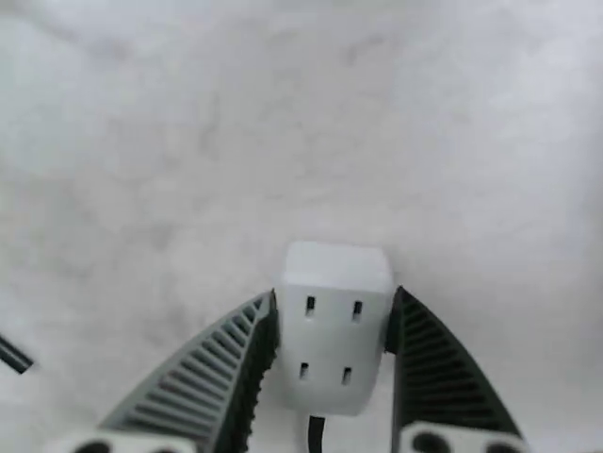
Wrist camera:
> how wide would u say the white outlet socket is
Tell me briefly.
Roughly 27 millimeters.
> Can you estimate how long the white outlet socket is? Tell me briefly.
Roughly 49 millimeters at its longest.
